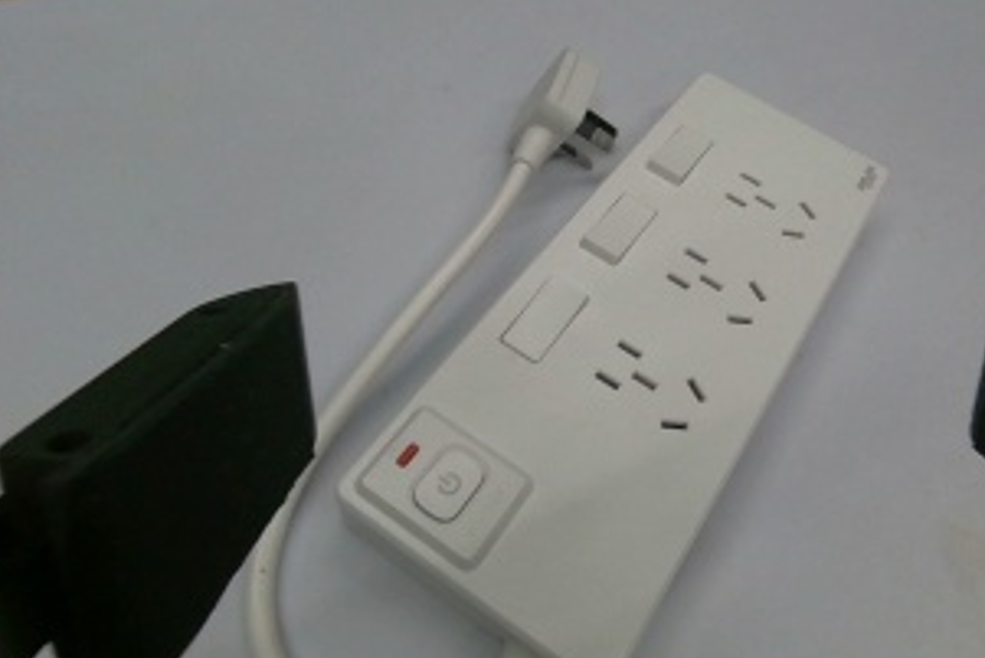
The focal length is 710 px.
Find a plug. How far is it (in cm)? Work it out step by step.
Location: (557, 129)
Edges: (552, 155), (596, 67)
Apparent size = sqrt((596 - 552)^2 + (155 - 67)^2) = 98 px
Actual size: about 3.9 cm
Depth = focal length * actual size / apparent size = 710 * 3.9 / 98 = 28.3 cm
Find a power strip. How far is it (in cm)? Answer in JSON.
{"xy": [541, 476], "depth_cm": 19.2}
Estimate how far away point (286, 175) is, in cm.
26.3
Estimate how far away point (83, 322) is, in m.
0.222
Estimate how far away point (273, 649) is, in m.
0.178
